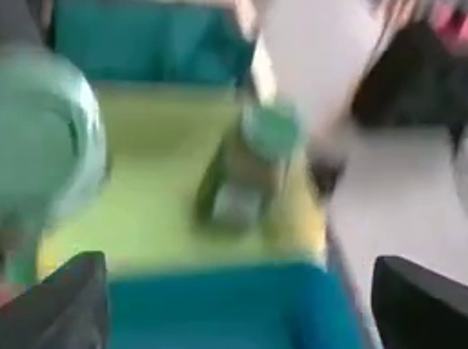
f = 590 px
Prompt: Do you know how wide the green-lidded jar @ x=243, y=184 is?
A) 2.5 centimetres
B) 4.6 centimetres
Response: B

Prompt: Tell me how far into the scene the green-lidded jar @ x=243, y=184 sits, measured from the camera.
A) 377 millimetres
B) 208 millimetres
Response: A

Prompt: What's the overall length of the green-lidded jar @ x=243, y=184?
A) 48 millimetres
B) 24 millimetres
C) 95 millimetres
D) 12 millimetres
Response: C

